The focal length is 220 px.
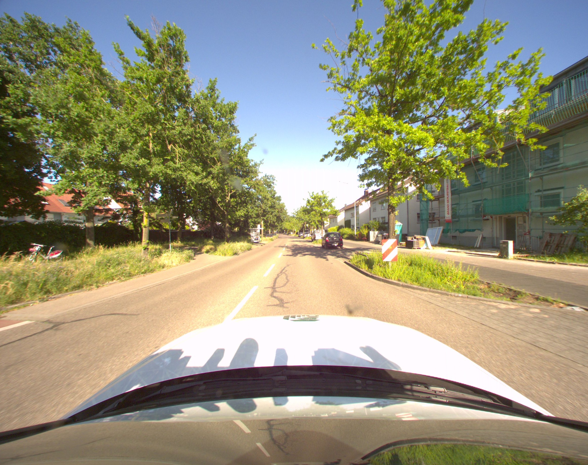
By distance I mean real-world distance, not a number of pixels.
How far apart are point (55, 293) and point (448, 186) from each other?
78.4 ft

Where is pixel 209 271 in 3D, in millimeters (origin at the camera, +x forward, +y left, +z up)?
(9417, 3779, -1694)

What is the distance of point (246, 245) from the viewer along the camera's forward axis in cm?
2092

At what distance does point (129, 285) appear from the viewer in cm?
709

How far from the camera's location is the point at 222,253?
15.9m

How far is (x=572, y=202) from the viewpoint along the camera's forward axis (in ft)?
28.7

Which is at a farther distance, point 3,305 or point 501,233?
point 501,233

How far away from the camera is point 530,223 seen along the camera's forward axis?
12548 mm

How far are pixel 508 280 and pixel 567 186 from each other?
10.9 m

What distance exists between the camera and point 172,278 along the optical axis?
327 inches

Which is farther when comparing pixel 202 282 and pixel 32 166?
pixel 32 166

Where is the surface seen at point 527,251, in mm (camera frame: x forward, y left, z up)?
(11999, -12487, -1091)

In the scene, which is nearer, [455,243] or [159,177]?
[159,177]

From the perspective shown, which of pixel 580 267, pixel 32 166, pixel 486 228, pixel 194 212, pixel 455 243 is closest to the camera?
pixel 580 267

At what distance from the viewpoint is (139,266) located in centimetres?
934

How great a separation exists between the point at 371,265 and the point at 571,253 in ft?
28.5

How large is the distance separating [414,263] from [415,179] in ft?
16.6

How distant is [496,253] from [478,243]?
5686 millimetres

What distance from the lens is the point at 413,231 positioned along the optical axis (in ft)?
91.2

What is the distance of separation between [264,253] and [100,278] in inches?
405

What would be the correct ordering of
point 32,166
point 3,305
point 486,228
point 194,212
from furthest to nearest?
point 194,212, point 486,228, point 32,166, point 3,305

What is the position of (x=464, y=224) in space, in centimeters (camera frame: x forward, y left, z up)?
(1879, -1417, 54)

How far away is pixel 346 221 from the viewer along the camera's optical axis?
56.4 m
